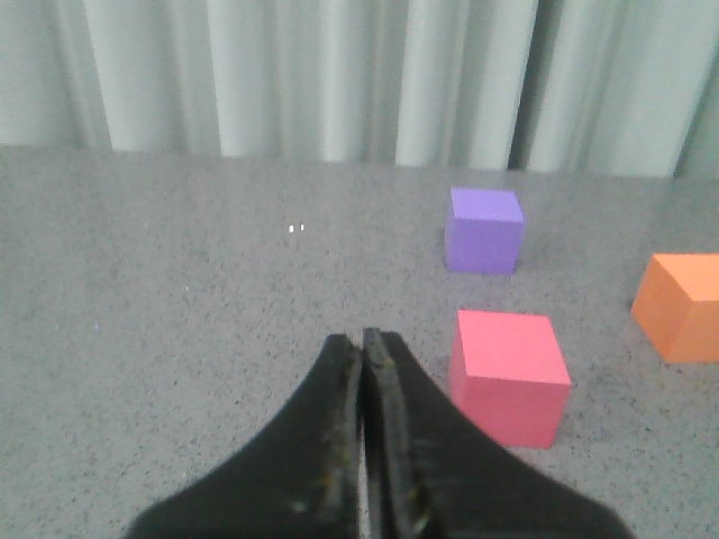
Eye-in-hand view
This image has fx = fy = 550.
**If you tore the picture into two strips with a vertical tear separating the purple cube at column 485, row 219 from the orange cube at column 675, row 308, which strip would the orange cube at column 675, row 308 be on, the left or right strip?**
right

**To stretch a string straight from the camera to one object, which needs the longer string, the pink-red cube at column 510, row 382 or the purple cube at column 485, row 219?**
the purple cube

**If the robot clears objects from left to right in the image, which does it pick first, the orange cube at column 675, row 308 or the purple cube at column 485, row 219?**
the purple cube

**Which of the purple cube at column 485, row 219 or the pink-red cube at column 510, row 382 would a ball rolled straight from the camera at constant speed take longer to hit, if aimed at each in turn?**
the purple cube

